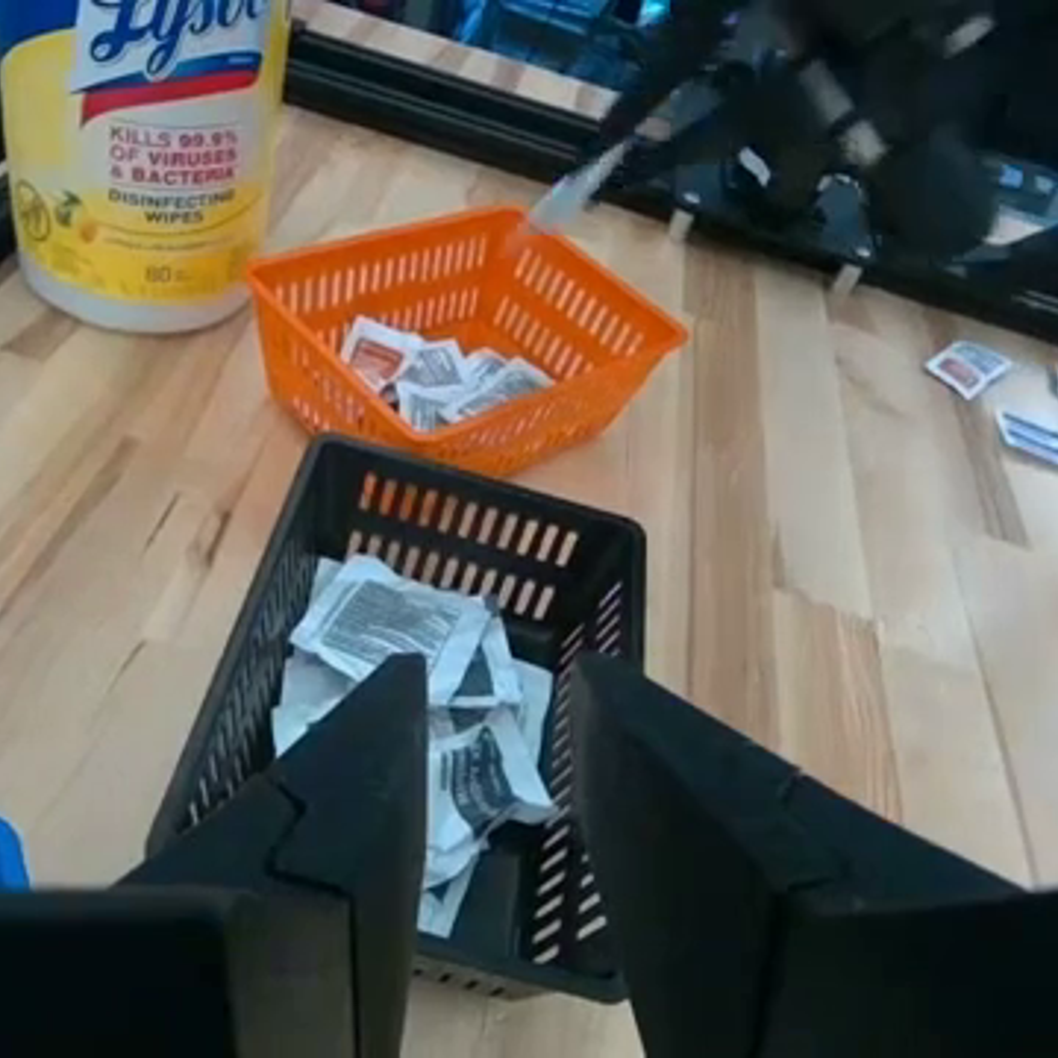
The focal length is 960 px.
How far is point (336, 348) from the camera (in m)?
0.420
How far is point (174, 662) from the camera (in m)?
0.309
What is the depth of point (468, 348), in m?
0.460
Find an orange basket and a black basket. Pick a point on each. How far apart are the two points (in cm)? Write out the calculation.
Orange basket: pixel (524, 298), depth ≈ 45.3 cm
Black basket: pixel (474, 533), depth ≈ 32.5 cm
Gap in the image plane ≈ 11.7 cm
Depth gap = 45.3 - 32.5 = 12.8 cm
Distance = √(gap in the image plane² + depth gap²) = √(11.7² + 12.8²) = 17.3 cm
